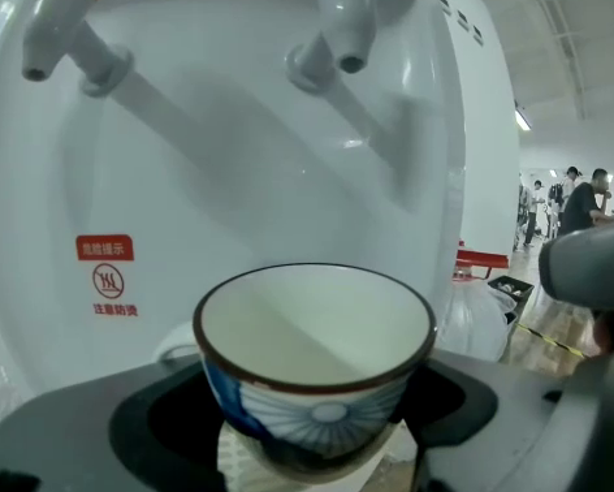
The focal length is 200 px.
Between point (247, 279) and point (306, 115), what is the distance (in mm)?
88

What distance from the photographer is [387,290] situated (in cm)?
8.7

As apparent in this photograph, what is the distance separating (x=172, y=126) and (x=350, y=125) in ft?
0.299

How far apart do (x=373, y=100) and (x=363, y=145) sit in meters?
0.030

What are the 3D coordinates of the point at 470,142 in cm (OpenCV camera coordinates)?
(54.6, -35.4, 50.1)

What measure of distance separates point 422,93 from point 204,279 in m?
0.169

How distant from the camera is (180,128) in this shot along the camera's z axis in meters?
0.074

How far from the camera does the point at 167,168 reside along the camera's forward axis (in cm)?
7.7

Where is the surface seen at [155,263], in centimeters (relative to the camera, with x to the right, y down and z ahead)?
(-7.4, 0.8, 8.2)

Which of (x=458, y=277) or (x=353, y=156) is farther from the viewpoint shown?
(x=458, y=277)

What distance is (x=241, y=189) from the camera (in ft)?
0.296

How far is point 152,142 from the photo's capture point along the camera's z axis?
0.071 m

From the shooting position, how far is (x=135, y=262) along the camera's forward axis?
7.9 centimetres

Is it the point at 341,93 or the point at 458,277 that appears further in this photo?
the point at 458,277

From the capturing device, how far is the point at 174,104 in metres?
0.070

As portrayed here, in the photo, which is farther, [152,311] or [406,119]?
[406,119]

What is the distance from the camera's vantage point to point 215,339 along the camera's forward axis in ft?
0.200

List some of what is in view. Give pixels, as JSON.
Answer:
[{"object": "blue tap", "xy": [341, 21]}, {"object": "white drip tray", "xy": [285, 491]}, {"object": "red tap", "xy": [57, 13]}, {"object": "cup", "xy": [315, 354]}]
